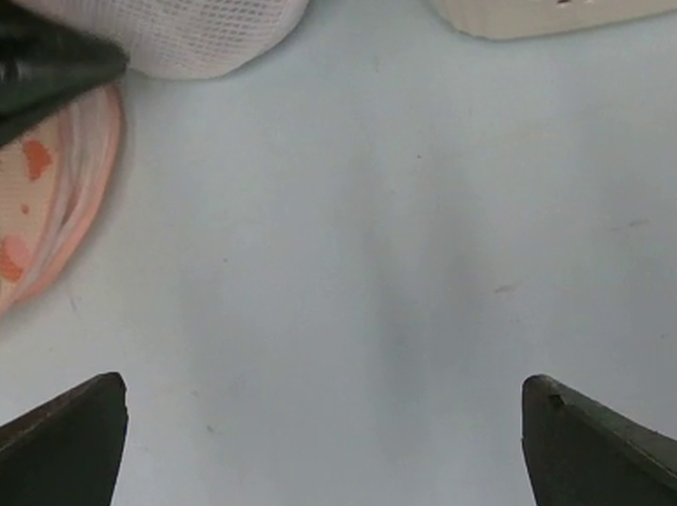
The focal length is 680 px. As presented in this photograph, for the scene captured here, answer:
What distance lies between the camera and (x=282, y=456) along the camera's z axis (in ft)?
1.093

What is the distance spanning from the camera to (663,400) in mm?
288

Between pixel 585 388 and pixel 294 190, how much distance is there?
16.9 centimetres

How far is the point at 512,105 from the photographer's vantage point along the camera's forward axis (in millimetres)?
326

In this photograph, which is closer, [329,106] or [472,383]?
[472,383]

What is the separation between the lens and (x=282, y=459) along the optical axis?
333 mm

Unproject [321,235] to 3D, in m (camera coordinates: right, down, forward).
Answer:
(-0.009, -0.008, 0.344)

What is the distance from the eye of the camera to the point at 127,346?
0.367 m

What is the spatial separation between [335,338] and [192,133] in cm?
13.8

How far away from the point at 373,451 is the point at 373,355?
46 mm

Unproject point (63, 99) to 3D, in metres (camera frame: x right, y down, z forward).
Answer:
(-0.120, -0.066, 0.300)

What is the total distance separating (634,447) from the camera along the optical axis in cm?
9.8

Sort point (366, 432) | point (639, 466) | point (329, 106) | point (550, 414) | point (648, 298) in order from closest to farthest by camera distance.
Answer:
point (639, 466) < point (550, 414) < point (648, 298) < point (366, 432) < point (329, 106)

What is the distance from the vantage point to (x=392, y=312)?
0.328 m

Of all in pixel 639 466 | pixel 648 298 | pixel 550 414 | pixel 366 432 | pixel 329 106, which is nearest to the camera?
pixel 639 466

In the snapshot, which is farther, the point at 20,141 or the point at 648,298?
the point at 20,141

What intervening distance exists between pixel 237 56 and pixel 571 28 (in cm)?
16.2

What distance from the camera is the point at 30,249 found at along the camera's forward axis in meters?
0.362

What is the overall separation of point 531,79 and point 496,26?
3.0 cm

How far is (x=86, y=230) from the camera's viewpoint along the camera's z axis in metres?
0.379

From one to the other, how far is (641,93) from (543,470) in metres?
0.231

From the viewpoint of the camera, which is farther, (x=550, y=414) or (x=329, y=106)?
(x=329, y=106)

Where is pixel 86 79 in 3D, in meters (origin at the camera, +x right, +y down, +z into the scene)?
(-0.110, -0.076, 0.302)
